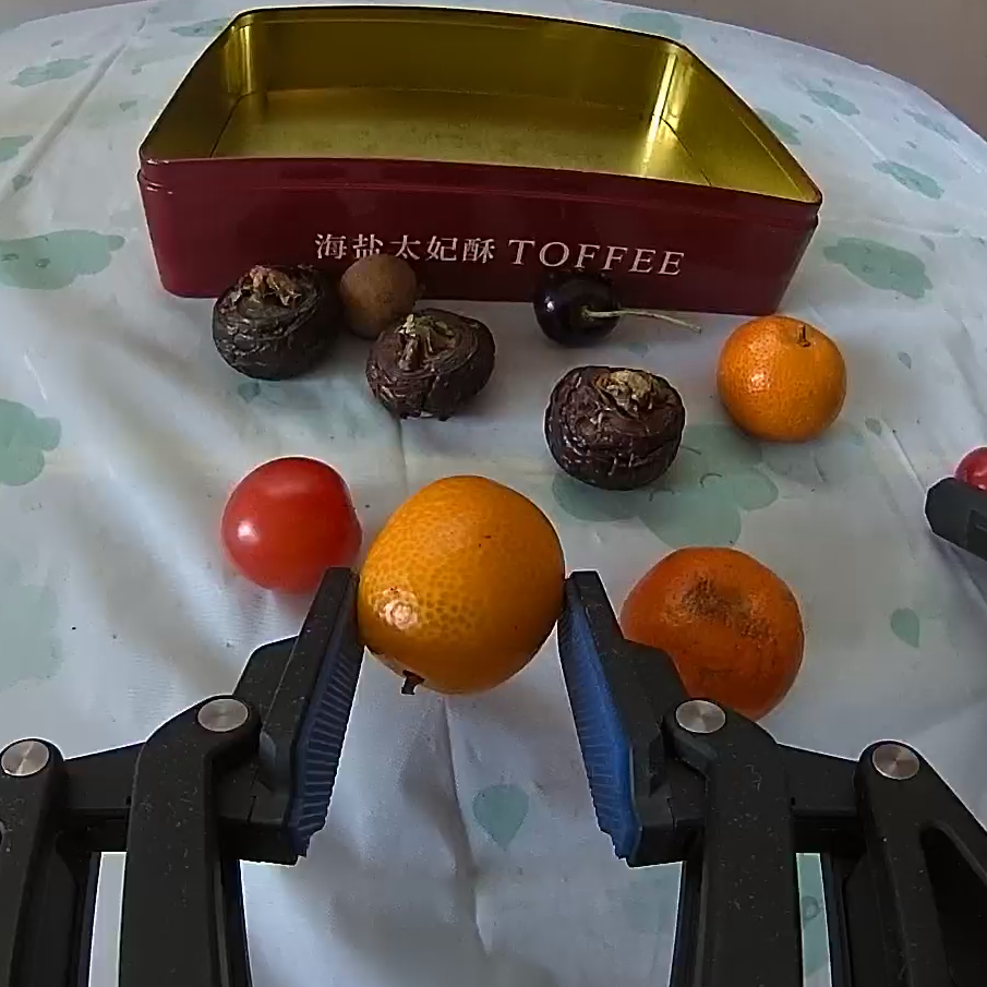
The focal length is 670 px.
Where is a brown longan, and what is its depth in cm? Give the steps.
Position in the image: (381, 295)
Opposite edges: (344, 315), (411, 266)
Apparent size = sqrt((411 - 344)^2 + (315 - 266)^2) = 83 px
Physical size ≈ 2.5 cm
Depth = focal length * physical size / apparent size = 670 * 2.5 / 83 = 20.2 cm
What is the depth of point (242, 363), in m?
0.185
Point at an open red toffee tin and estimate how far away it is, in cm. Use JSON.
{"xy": [474, 240], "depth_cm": 20.2}
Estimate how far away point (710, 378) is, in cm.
21.3
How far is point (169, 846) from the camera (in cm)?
5.3
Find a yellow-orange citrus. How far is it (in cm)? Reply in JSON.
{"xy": [461, 581], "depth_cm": 10.6}
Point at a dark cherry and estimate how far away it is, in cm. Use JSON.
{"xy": [569, 308], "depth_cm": 20.1}
